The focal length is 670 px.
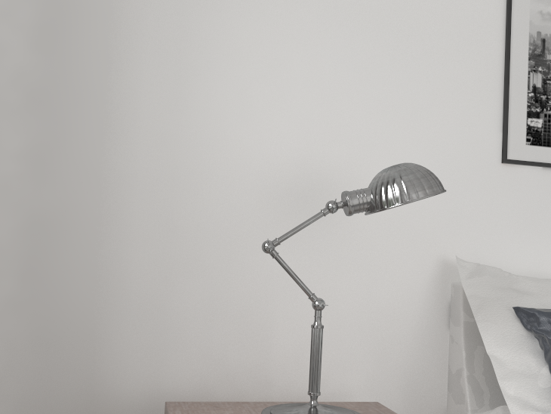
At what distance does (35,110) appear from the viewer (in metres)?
2.09

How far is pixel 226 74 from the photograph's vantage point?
7.30 ft

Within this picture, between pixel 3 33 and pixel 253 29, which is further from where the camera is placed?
pixel 253 29

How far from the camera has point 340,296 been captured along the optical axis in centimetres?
226

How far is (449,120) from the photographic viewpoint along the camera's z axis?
94.1 inches

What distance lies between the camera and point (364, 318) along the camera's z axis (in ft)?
7.47

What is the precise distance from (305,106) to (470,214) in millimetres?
710

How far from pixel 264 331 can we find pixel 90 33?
1105 millimetres

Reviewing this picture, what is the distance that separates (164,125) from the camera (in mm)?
2170

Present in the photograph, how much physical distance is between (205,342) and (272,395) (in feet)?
0.92

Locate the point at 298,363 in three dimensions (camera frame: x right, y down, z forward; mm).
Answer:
(77, 520, 2216)

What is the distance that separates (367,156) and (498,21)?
0.73 meters

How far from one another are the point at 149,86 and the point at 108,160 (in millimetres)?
274

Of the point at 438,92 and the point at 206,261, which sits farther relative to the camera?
the point at 438,92

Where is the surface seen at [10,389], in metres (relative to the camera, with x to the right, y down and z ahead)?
(-0.79, 0.55, 2.02)

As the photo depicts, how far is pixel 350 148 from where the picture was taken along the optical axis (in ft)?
7.55

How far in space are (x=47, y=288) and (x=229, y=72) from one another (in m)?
0.90

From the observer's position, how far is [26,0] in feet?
6.90

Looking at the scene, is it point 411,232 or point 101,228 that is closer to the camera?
point 101,228

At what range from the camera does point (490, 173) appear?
2413 mm

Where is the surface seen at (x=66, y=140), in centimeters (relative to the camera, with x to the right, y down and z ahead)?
(-65, -21, 210)
